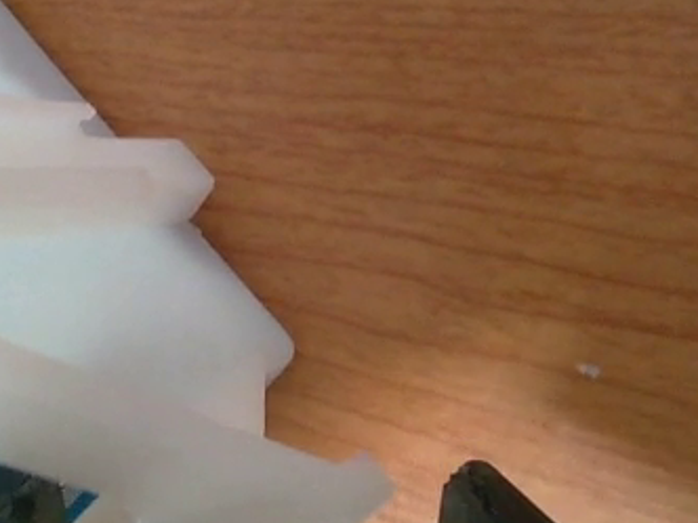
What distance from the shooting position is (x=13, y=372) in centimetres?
7.1

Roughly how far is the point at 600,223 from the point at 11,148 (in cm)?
7.5

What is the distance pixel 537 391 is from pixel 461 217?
0.083ft

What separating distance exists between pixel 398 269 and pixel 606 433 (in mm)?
35

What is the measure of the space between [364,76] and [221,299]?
0.128 feet

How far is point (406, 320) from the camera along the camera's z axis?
0.122m

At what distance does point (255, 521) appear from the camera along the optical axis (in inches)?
3.61

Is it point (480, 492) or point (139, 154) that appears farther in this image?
point (139, 154)

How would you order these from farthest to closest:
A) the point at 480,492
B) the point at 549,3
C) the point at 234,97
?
the point at 234,97, the point at 549,3, the point at 480,492

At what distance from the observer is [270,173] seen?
0.420ft

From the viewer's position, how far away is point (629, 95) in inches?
4.13

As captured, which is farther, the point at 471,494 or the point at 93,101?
the point at 93,101

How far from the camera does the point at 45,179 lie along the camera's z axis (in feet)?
0.325

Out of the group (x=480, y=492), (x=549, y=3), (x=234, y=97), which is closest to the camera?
(x=480, y=492)

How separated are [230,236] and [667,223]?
6.4cm

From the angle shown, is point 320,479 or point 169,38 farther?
point 169,38

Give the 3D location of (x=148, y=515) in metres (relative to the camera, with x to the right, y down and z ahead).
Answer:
(-0.021, 0.026, 0.084)

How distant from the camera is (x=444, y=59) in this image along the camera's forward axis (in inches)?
4.49

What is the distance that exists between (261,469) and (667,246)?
5.6 cm

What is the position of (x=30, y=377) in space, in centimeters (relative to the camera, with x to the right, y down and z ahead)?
(-2.9, 1.0, 7.2)

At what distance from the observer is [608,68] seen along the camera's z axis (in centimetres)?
10.6

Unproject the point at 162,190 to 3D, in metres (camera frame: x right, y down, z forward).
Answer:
(-0.028, -0.011, 0.121)

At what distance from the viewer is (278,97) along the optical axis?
0.413ft
